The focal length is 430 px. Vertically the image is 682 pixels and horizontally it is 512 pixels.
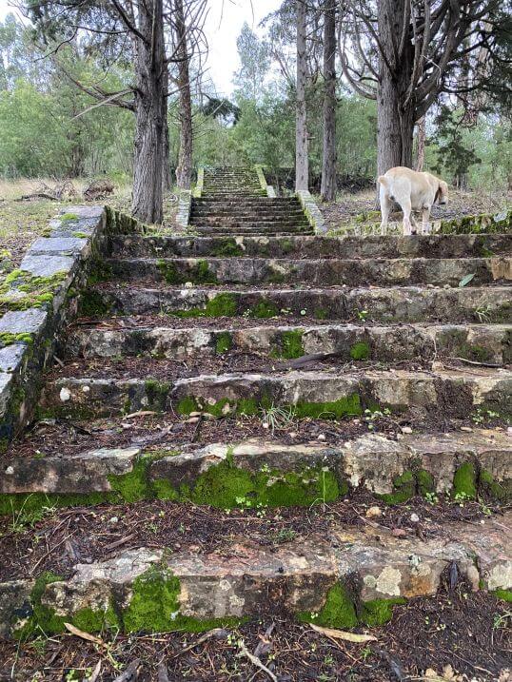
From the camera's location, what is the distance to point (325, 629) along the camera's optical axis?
140 cm

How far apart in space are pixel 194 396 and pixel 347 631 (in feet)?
3.76

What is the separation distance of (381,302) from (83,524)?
82.2 inches

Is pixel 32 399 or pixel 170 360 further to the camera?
pixel 170 360

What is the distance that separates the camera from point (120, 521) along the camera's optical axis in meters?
1.65

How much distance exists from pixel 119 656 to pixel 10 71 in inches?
1712

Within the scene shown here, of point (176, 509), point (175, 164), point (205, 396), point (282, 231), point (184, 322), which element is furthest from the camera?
point (175, 164)

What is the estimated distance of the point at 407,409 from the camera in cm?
213

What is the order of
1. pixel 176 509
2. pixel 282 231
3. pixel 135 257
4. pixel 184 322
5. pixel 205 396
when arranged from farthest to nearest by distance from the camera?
1. pixel 282 231
2. pixel 135 257
3. pixel 184 322
4. pixel 205 396
5. pixel 176 509

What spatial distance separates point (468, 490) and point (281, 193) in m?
19.4

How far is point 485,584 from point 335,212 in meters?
10.3

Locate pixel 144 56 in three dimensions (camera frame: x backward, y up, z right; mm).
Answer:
(-6078, 4012, -1577)

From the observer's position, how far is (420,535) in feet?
5.20

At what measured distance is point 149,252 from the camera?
11.4 ft

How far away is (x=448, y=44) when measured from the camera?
21.3ft

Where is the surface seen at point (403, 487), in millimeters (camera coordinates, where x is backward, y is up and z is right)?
(-1771, -602, 608)

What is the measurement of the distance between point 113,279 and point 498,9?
855 cm

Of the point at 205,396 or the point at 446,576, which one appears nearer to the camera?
the point at 446,576

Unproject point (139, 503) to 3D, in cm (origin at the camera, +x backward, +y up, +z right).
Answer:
(-173, -65, -47)

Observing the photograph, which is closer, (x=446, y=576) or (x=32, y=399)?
(x=446, y=576)

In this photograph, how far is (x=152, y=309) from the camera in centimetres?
283

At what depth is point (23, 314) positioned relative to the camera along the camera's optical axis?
219 centimetres

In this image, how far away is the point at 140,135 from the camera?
6.33 meters
